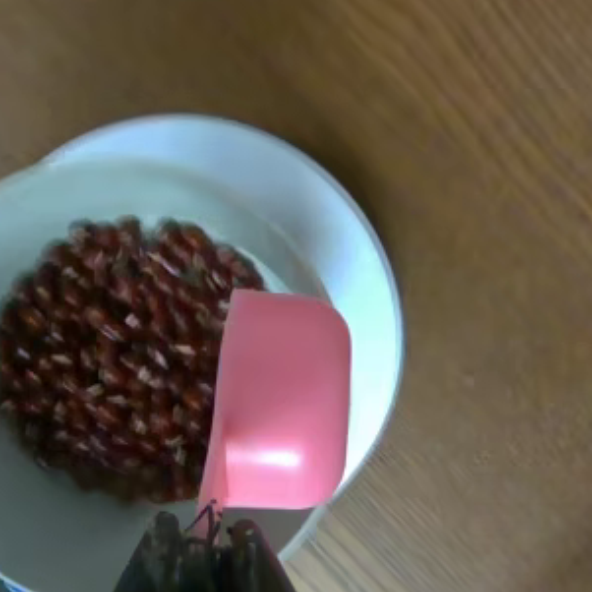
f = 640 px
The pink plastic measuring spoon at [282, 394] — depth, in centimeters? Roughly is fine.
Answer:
11 cm
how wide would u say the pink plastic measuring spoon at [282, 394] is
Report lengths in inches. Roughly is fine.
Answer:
1 in
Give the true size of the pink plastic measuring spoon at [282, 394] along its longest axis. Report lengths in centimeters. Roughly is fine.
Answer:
4 cm
